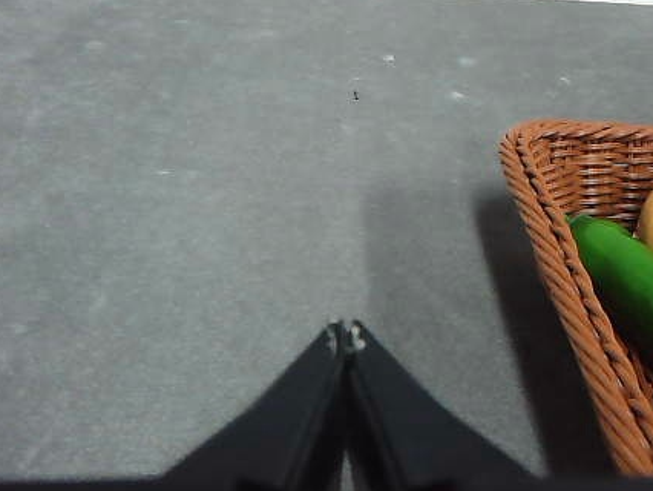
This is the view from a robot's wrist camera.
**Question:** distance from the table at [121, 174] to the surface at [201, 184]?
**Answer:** The vector from the table at [121, 174] to the surface at [201, 184] has a length of 0.047 m.

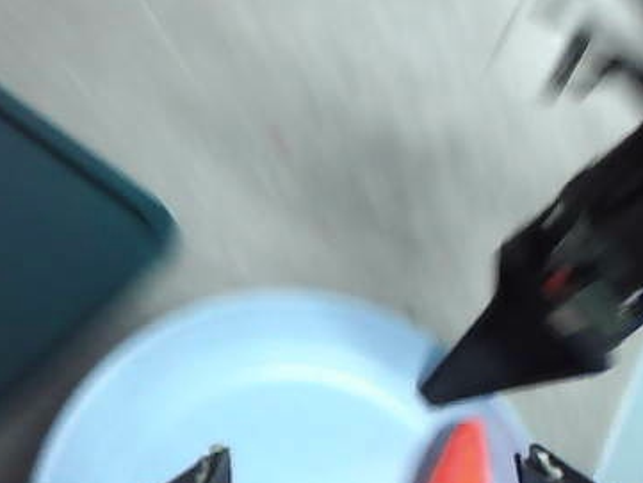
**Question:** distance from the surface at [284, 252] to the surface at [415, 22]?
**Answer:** The vector from the surface at [284, 252] to the surface at [415, 22] has a length of 0.263 m.

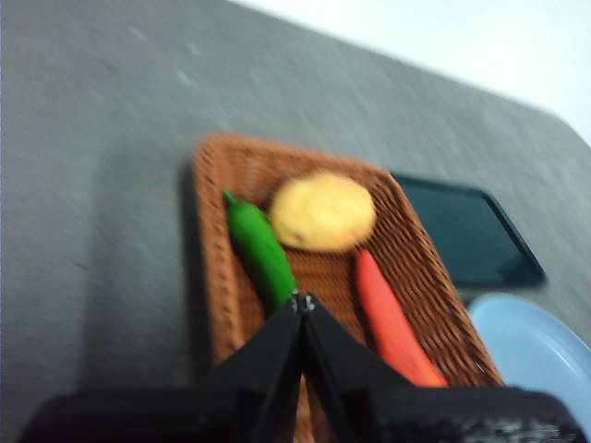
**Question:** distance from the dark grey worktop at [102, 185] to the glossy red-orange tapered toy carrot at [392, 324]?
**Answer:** The vector from the dark grey worktop at [102, 185] to the glossy red-orange tapered toy carrot at [392, 324] has a length of 0.248 m.

